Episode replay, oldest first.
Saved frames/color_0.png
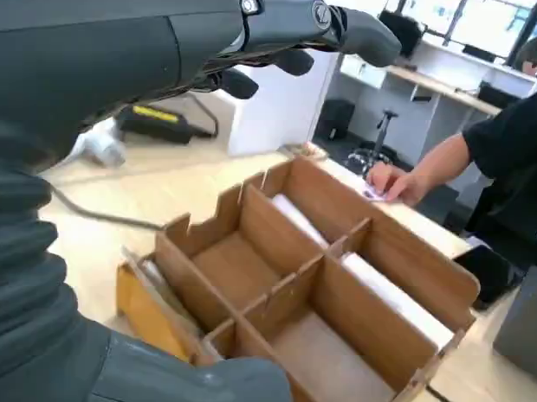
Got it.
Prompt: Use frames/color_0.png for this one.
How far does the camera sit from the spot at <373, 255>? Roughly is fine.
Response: 0.29 meters

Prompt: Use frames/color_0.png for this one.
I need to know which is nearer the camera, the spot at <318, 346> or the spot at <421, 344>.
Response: The spot at <421, 344>

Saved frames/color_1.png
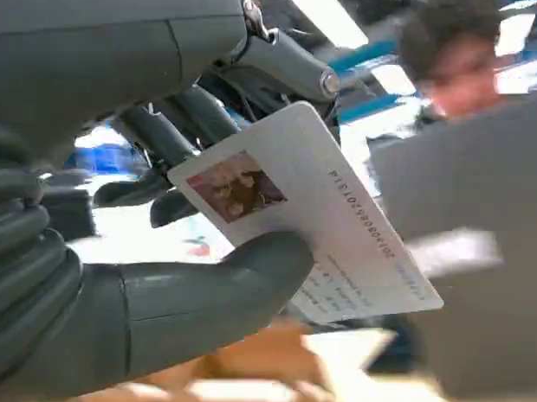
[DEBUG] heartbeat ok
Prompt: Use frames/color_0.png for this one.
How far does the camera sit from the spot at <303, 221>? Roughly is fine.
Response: 0.33 meters

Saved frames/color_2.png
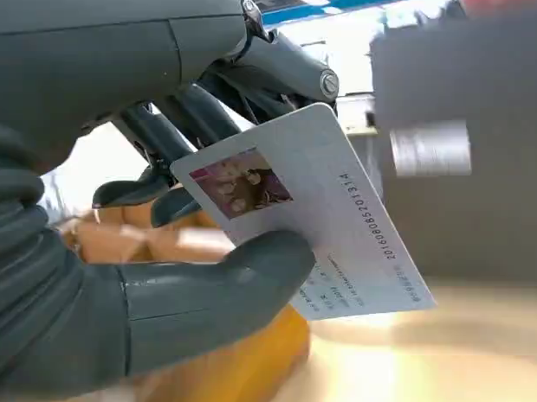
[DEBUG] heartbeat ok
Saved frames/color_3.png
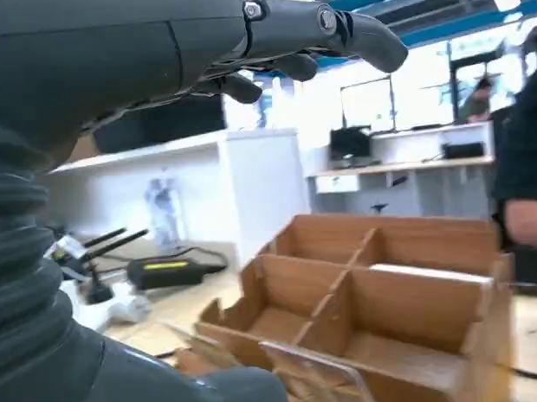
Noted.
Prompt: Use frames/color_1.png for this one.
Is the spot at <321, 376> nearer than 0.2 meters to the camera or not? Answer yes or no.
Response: No

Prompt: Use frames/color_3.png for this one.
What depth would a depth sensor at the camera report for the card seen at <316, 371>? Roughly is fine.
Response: 0.16 meters

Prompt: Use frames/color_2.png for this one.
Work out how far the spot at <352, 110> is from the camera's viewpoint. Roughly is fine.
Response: 2.65 meters

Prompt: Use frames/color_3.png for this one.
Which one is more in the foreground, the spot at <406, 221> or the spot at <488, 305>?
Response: The spot at <488, 305>

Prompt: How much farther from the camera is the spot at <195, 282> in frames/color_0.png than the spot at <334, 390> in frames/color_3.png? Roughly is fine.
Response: 0.10 meters

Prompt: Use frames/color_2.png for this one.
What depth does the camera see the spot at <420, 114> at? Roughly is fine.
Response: 0.30 meters

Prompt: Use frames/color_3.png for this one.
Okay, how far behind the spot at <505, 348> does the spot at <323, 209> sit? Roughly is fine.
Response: 2.82 meters

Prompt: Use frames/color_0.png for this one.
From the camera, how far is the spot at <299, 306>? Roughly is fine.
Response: 0.28 meters

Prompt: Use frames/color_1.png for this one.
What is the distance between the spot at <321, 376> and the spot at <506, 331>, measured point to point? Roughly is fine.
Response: 0.17 meters

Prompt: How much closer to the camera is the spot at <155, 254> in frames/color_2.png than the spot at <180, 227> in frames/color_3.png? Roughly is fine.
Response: 0.75 meters

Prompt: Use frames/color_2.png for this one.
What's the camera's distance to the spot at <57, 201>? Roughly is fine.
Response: 0.97 meters

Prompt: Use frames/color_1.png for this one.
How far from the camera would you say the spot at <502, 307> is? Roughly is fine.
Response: 0.29 meters

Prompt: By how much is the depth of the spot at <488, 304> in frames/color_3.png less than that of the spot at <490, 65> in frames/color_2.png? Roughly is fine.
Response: 0.06 meters

